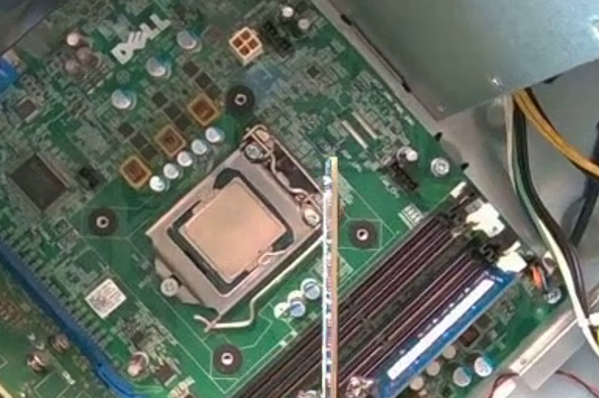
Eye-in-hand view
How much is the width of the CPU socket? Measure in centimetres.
4.8
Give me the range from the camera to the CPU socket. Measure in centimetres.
24.8
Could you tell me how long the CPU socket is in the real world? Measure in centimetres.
6.7
